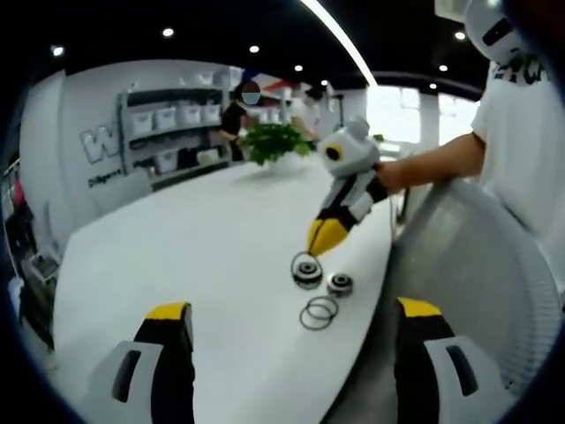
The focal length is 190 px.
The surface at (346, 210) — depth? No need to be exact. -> From where the picture was taken, the surface at (346, 210) is about 8 in away.
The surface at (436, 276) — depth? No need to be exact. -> From where the picture was taken, the surface at (436, 276) is about 8 in away.
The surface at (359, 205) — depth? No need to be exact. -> From where the picture was taken, the surface at (359, 205) is about 8 in away.
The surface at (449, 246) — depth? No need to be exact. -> From where the picture was taken, the surface at (449, 246) is about 8 in away.
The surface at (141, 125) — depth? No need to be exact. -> From where the picture was taken, the surface at (141, 125) is about 54 in away.
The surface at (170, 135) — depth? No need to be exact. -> From where the picture was taken, the surface at (170, 135) is about 83 in away.
